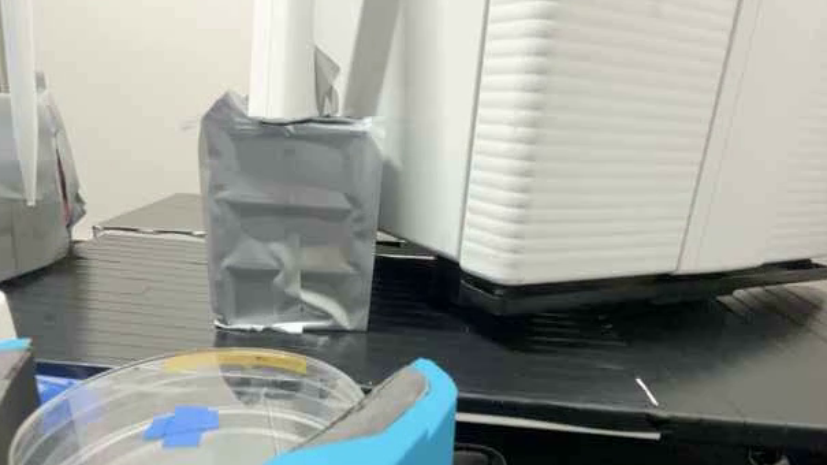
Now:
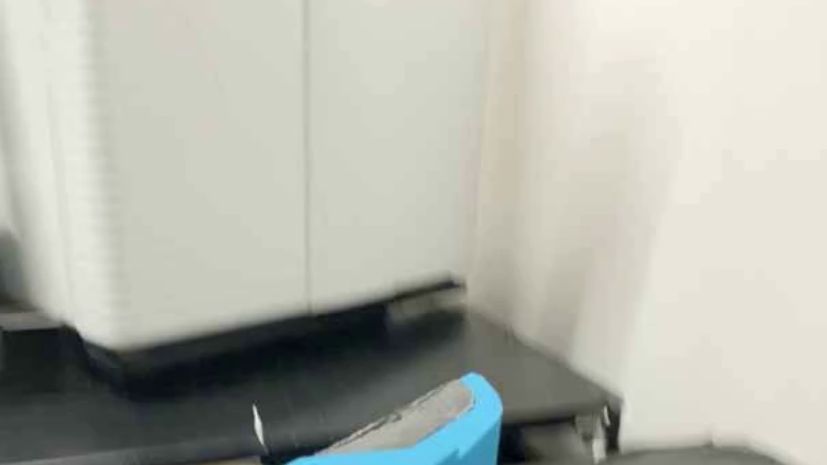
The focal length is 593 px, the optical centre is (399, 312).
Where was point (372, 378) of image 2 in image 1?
[752, 358]
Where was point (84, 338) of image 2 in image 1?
[464, 270]
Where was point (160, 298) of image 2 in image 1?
[550, 238]
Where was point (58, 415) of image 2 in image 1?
[432, 338]
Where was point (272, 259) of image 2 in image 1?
[656, 209]
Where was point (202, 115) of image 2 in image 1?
[633, 41]
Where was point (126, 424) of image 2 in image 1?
[501, 359]
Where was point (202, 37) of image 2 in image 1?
out of view
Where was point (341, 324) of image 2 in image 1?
[695, 292]
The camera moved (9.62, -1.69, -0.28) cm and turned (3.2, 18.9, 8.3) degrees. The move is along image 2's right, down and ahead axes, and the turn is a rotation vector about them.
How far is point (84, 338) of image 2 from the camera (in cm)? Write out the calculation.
In image 1: (464, 270)
Lens distortion: small
Corrected for the turn = (464, 270) rotated by (-3.2, -18.9, -8.3) degrees = (262, 308)
Disparity in x = 262 - 84 = 178 px
Pixels from centre = 262 - 399 = -137 px
Depth = (focal length · move right - pixels from centre · move ahead) / disparity = (593 · 9.62 - (-137) · (-0.28)) / 178 = (5704.66 - 38.36) / 178 = 5666.3 / 178 = 31.8 cm
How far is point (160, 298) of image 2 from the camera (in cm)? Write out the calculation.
In image 1: (550, 238)
Lens distortion: small
Corrected for the turn = (550, 238) rotated by (-3.2, -18.9, -8.3) degrees = (342, 267)
Disparity in x = 342 - 160 = 182 px
Pixels from centre = 342 - 399 = -57 px
Depth = (focal length · move right - pixels from centre · move ahead) / disparity = (593 · 9.62 - (-57) · (-0.28)) / 182 = (5704.66 - 15.96) / 182 = 5688.7 / 182 = 31.3 cm
